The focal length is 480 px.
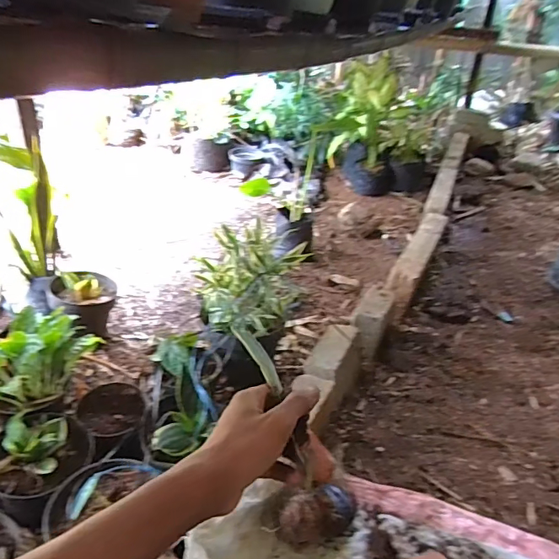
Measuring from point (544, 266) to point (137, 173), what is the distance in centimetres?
213.2

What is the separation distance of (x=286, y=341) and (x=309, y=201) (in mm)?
1193

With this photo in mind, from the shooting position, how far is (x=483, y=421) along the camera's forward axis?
1134 mm

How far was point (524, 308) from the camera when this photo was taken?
165.8 cm

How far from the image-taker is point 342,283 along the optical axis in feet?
5.450

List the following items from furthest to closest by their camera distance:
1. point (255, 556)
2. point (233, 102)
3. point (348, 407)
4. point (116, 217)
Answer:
point (233, 102) → point (116, 217) → point (348, 407) → point (255, 556)

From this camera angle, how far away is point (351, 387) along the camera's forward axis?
114.6cm

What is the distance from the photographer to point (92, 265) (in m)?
1.664

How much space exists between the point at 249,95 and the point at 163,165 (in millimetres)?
641

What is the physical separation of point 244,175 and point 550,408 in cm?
182.7

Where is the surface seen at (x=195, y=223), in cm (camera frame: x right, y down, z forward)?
(-40.9, -27.1, 228.5)

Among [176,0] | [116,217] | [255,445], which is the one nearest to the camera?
[255,445]

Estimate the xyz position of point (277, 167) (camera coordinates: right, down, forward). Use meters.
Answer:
(-0.013, -0.577, 2.487)

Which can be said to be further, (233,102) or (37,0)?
(233,102)

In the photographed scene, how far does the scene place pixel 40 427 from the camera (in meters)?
0.820

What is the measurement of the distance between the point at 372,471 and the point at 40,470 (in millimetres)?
626

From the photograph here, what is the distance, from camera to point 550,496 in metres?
0.981

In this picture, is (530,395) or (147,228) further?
(147,228)

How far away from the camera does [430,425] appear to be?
112.1 centimetres

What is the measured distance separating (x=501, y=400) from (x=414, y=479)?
0.390 meters

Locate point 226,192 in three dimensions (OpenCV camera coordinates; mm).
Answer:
(-277, -445, 2457)

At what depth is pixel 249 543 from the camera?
2.469 ft

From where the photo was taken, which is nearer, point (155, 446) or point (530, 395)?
point (155, 446)
